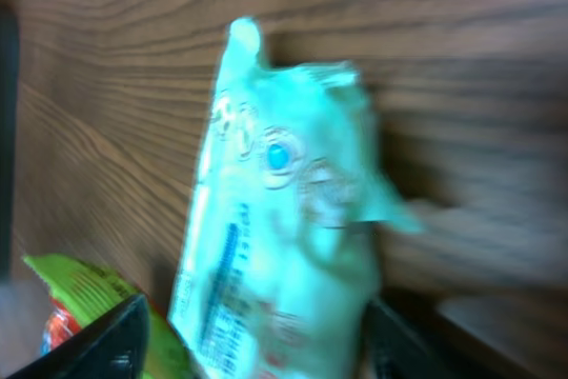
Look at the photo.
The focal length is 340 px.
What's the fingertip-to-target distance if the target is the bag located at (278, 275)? 1.8cm
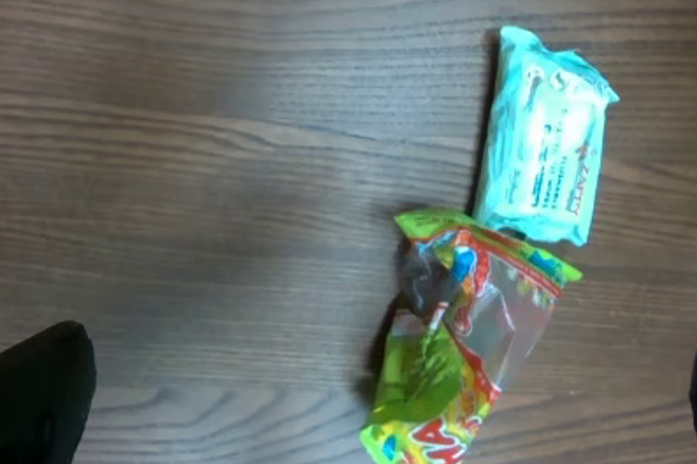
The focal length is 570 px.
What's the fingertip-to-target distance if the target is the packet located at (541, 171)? 26.3cm
